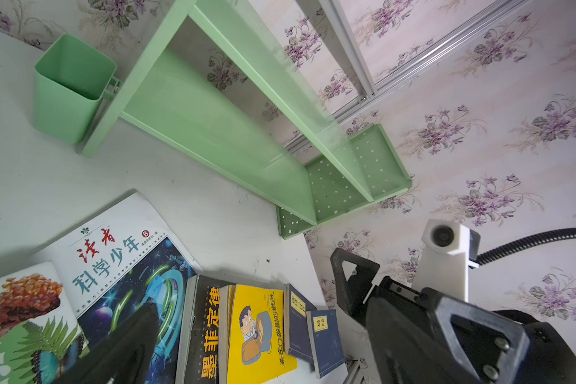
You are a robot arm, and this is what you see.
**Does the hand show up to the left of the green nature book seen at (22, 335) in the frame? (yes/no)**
no

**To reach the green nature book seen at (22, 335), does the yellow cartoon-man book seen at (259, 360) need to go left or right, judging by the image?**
left

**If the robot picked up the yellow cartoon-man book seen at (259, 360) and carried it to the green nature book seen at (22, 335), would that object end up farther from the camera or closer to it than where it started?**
closer

